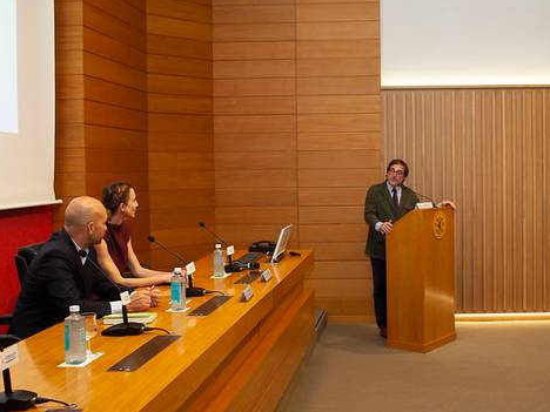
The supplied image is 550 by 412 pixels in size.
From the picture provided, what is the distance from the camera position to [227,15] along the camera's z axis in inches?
295

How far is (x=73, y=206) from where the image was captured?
139 inches

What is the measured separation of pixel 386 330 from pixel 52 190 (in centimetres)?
310

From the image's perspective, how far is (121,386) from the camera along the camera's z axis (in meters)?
2.29

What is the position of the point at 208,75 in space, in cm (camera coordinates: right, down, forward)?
(-64, -126, 747)

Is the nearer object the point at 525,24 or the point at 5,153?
the point at 5,153

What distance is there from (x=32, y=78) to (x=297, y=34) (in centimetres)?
319

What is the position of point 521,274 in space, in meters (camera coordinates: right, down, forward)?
(2.38, 0.66, 7.56)

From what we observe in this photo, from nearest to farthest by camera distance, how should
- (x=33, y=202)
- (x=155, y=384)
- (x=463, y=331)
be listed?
(x=155, y=384) → (x=33, y=202) → (x=463, y=331)

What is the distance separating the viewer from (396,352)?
6072mm

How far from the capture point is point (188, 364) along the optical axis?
8.43 ft

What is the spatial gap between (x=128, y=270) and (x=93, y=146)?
115 centimetres

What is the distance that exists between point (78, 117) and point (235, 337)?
8.89 feet

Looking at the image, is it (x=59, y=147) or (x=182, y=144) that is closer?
(x=59, y=147)

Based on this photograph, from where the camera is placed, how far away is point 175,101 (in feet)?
23.1

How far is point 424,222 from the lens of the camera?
5.96 metres

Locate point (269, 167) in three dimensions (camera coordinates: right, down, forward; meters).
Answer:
(-0.05, -0.38, 7.57)

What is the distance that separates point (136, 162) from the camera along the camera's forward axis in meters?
6.51

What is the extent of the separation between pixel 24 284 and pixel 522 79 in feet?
18.6

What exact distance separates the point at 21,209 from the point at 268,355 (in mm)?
2009

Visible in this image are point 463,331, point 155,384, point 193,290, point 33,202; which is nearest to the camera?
point 155,384

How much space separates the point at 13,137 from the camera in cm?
477

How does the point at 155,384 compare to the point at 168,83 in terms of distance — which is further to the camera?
the point at 168,83
